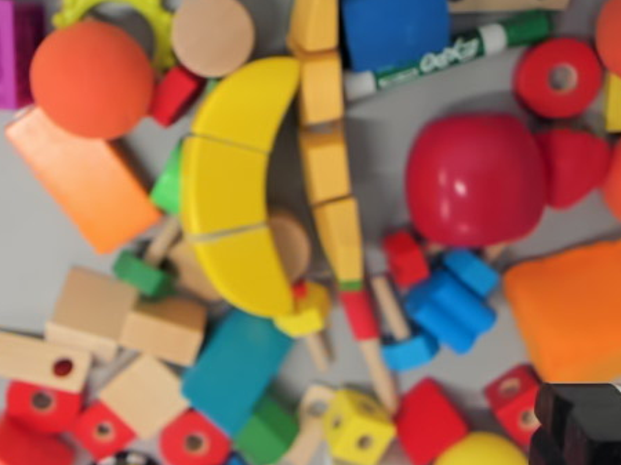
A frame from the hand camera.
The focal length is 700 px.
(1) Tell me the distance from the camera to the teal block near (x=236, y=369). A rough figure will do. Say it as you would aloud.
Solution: four hundred twenty-one millimetres
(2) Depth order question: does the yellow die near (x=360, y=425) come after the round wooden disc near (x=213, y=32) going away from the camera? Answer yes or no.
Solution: yes
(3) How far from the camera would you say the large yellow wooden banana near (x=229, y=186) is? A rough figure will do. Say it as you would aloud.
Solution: three hundred fifty-five millimetres
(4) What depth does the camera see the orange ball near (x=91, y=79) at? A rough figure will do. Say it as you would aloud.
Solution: three hundred thirty-eight millimetres
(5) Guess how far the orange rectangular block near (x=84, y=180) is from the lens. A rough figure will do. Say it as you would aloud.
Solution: three hundred ninety-seven millimetres
